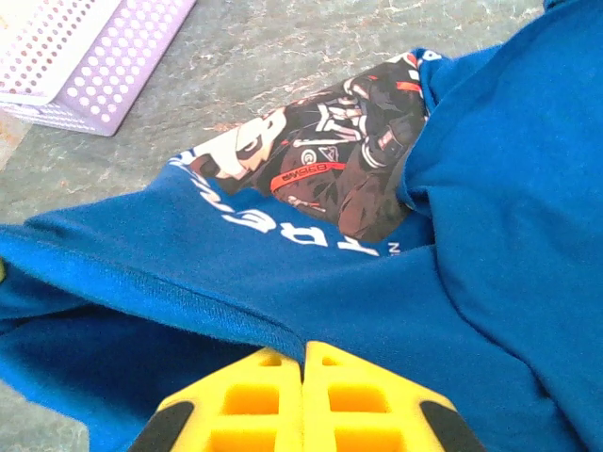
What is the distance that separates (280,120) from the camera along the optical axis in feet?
0.894

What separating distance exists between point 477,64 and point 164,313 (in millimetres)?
245

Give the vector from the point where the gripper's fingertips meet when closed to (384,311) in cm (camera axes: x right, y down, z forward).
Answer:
(3.8, 0.7, 8.3)

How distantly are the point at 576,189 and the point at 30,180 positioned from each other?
1.994 feet

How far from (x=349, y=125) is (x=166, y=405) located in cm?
22.8

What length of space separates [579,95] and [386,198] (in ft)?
0.392

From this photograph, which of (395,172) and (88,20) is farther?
(88,20)

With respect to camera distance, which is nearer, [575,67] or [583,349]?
[583,349]

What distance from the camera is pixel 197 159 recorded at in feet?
0.904

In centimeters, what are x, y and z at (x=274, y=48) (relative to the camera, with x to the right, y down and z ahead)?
(-3.4, -19.4, 40.8)

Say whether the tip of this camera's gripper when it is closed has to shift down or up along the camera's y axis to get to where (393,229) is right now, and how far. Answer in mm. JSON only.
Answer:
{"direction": "up", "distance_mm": 31}

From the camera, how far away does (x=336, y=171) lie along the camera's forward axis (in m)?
0.253

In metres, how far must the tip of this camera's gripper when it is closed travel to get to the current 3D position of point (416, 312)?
0.105

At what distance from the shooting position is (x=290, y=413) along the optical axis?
60 millimetres

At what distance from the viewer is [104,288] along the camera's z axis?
89mm

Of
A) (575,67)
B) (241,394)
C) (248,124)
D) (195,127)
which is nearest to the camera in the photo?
(241,394)

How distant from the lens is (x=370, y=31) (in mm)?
360

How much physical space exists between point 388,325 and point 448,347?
2.9cm

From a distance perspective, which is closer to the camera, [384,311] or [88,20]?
[384,311]

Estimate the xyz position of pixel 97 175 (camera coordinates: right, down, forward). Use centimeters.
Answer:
(-25.2, -5.7, 44.3)

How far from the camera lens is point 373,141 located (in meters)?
0.251

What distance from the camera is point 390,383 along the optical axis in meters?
0.069

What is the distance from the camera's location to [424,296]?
0.189 metres

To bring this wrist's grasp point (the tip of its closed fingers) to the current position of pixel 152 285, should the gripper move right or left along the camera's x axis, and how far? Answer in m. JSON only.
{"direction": "left", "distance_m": 0.037}

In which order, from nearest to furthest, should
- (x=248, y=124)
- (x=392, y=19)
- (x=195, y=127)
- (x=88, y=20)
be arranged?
1. (x=248, y=124)
2. (x=392, y=19)
3. (x=195, y=127)
4. (x=88, y=20)

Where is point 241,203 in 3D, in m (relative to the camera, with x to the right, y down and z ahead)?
(-0.044, -0.013, 0.254)

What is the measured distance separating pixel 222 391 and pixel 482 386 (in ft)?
0.465
